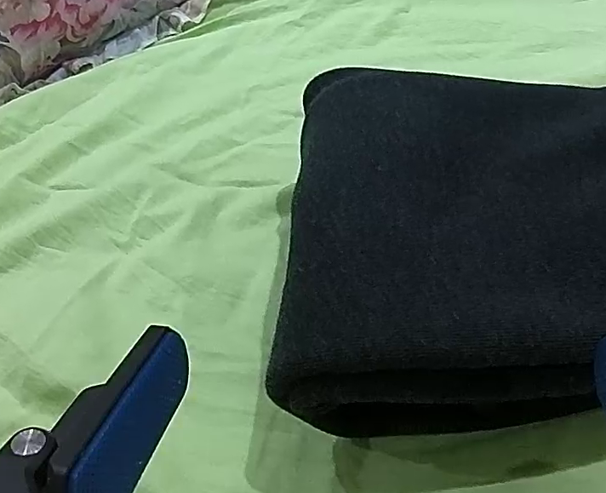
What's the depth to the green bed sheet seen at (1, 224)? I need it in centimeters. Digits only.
32.3
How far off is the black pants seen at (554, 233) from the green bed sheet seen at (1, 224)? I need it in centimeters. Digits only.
33.7
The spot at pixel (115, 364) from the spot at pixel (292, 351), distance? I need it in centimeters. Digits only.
11.7
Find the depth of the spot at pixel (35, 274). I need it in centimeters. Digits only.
28.1
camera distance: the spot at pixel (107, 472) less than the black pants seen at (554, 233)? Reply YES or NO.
YES.
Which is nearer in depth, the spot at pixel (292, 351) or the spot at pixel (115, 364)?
spot at pixel (292, 351)
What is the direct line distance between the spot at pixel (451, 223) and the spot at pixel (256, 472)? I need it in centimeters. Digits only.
11.7
